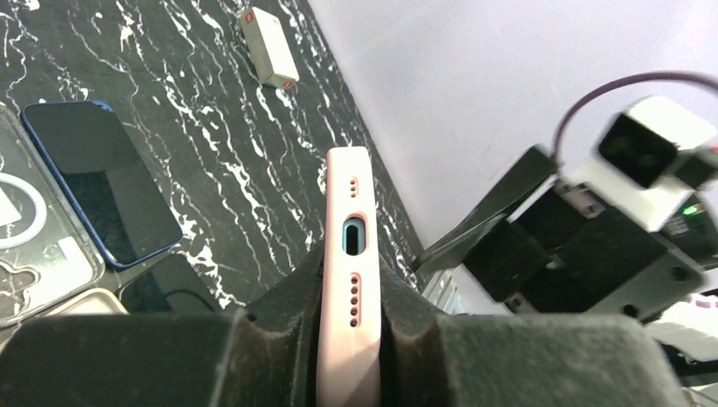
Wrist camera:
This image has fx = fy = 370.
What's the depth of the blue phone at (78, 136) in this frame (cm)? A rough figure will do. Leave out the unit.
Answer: 30
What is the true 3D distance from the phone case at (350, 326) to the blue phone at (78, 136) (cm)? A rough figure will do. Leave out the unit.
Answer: 34
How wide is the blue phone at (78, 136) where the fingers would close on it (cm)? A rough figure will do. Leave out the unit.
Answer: 7
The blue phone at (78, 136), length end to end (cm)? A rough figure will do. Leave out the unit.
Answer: 15
